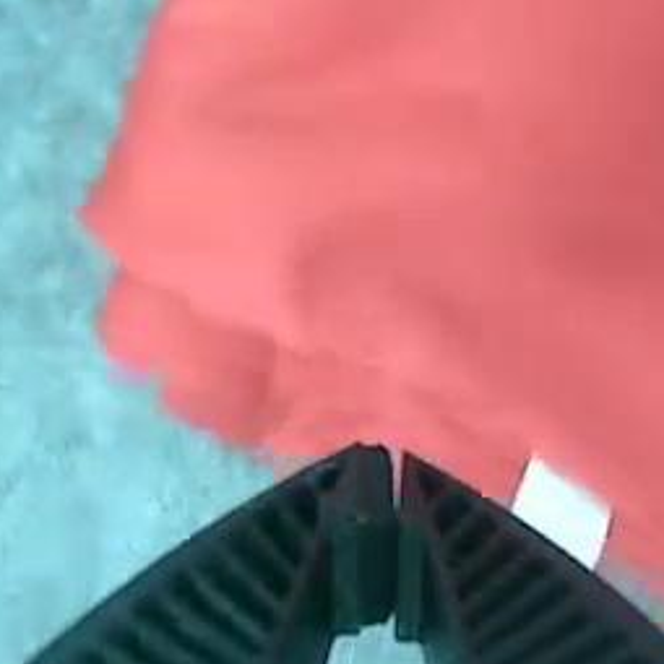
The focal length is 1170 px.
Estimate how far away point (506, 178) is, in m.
0.18
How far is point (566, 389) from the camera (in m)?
0.19
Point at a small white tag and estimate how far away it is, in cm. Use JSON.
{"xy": [571, 516], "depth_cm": 19.8}
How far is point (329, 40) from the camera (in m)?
0.17
